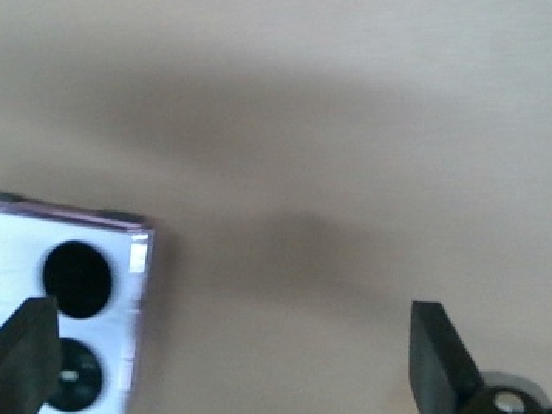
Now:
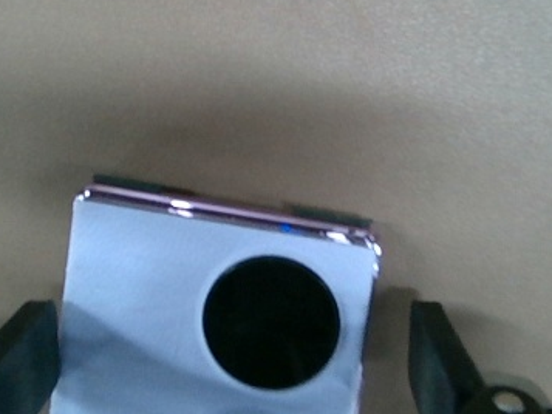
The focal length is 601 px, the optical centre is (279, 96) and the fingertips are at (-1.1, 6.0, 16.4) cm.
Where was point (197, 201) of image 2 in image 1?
[42, 207]
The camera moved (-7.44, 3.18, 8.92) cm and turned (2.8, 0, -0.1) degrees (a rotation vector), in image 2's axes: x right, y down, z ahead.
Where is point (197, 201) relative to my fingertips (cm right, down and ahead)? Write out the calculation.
Same point in image 1: (42, 207)
Lens distortion: small
With the camera's turn undone = (42, 207) rotated by (-2.8, 0, 0.1) degrees = (39, 237)
Disparity in x = 39 - 197 = -158 px
Pixels from centre = 39 - 279 = -240 px
Depth = (focal length × move right - pixels from centre × move ahead) / disparity = (601 × (-7.44) - (-240) × 8.92) / (-158) = (-4471.44 - (-2140.8)) / (-158) = -2330.64 / (-158) = 14.8 cm
Right of the camera = (x - centre x) × depth / focal length = (197 - 279) × 14.8 / 601 = -2.0 cm
Down from the camera = (y - centre y) × depth / focal length = (201 - 96) × 14.8 / 601 = 2.6 cm
From the fingertips = (right, down, depth) - fingertips = (-2.0, 2.6, 14.8) - (-1.1, 6.0, 16.4) = (-0.9, -3.4, -1.6) cm
Between the fingers? no
